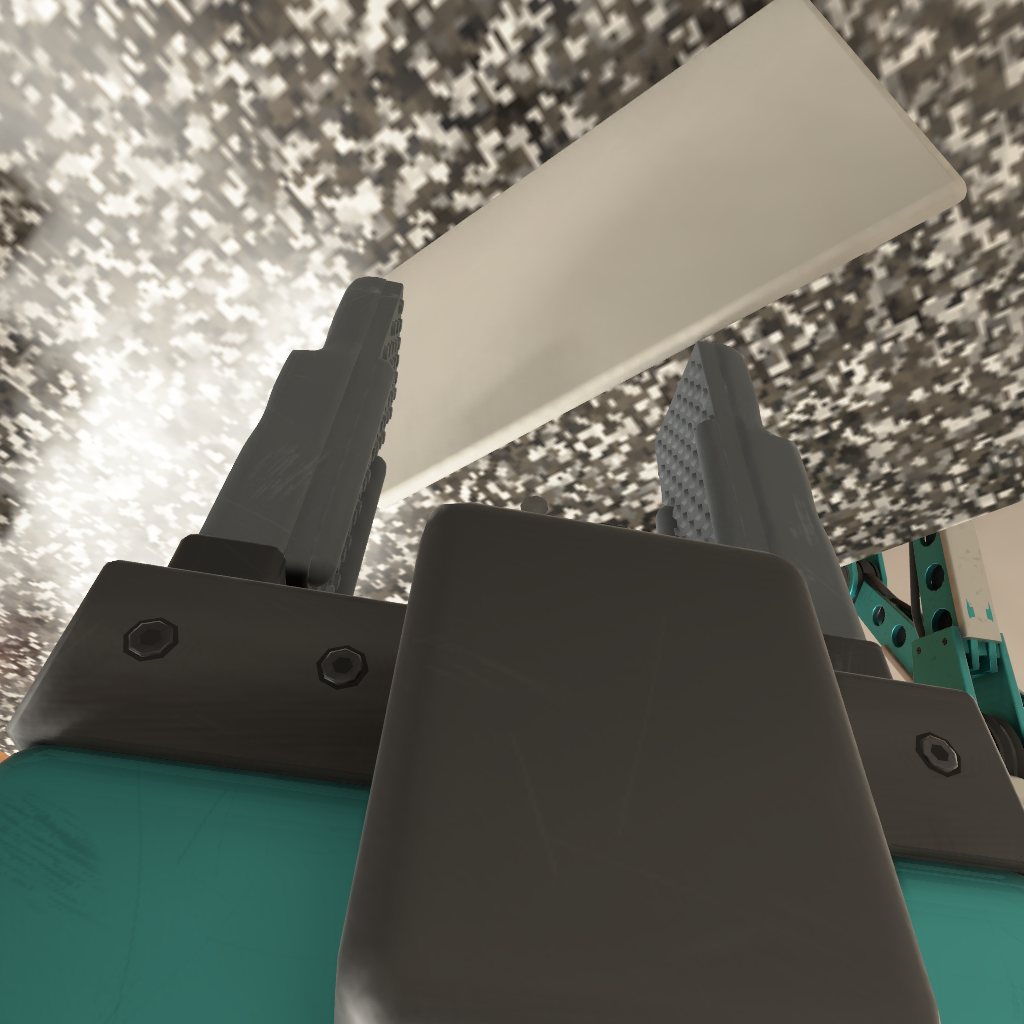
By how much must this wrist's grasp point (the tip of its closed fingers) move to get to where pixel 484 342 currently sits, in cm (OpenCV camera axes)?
(-1.3, -1.3, 3.0)

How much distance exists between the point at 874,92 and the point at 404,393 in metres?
0.125

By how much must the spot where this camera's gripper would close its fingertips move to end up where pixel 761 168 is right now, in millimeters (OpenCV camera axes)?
(48, -43, 0)

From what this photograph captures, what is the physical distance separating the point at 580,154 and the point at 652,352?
0.264ft

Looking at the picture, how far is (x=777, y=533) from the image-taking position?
0.108 metres

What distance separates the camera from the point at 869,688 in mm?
79

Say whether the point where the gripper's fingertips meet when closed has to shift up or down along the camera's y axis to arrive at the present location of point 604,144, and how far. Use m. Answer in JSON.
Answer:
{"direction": "up", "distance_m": 0.067}

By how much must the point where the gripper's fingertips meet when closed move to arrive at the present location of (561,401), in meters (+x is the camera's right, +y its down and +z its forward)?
(0.005, 0.006, 0.005)

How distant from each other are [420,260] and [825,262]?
126 mm

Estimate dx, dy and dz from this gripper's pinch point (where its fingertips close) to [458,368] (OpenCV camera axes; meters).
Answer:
(-0.020, -0.006, 0.031)

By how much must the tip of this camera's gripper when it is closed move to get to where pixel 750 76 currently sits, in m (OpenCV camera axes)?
(0.051, -0.072, 0.016)

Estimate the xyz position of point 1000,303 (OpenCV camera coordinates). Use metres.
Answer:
(0.169, -0.072, 0.250)

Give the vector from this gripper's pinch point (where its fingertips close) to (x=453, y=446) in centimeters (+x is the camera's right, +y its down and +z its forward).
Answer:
(-2.0, 1.5, 1.8)

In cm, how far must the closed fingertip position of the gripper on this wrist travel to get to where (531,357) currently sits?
1.7

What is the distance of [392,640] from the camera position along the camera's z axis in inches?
2.84

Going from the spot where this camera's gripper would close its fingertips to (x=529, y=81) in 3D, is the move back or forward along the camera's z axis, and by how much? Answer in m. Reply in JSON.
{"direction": "forward", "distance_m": 0.052}

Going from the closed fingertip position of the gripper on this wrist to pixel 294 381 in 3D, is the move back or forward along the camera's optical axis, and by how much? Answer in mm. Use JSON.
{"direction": "back", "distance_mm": 42}

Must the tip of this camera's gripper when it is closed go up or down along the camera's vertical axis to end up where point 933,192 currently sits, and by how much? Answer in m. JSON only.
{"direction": "up", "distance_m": 0.026}

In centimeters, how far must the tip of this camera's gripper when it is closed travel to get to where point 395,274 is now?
9.5

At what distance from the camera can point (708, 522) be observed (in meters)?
0.124
